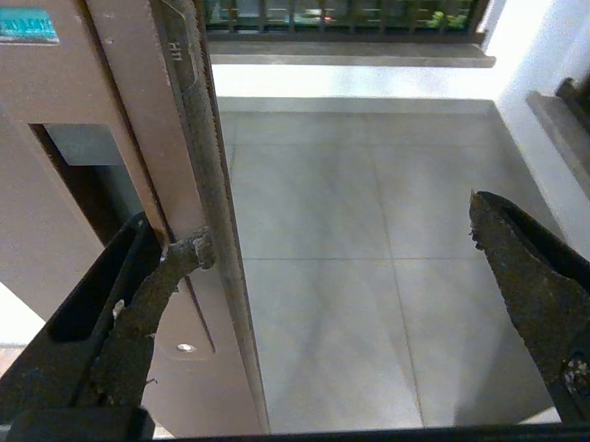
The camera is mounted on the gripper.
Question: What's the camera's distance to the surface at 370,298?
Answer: About 104.9 cm

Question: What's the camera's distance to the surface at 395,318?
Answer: About 102.2 cm

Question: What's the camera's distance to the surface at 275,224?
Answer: About 117.4 cm

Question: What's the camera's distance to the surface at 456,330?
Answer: About 100.5 cm

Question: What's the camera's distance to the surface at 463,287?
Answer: About 106.7 cm

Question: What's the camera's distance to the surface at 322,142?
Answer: About 135.8 cm

